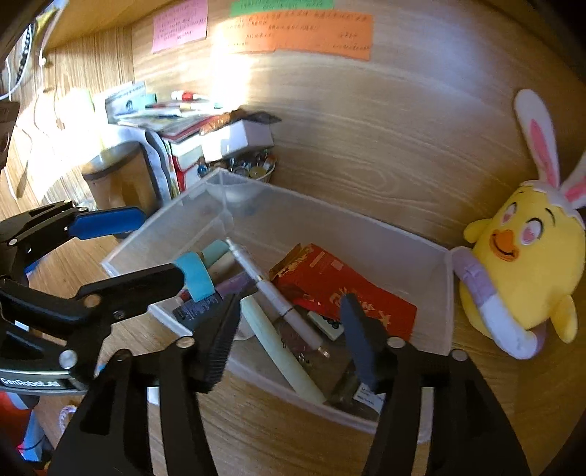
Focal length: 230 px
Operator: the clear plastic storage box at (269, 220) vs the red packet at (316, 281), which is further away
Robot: clear plastic storage box
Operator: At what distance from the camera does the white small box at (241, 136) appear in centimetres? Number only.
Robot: 24.2
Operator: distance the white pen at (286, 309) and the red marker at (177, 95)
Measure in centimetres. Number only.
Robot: 38.4
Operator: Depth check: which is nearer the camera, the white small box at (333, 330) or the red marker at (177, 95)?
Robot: white small box
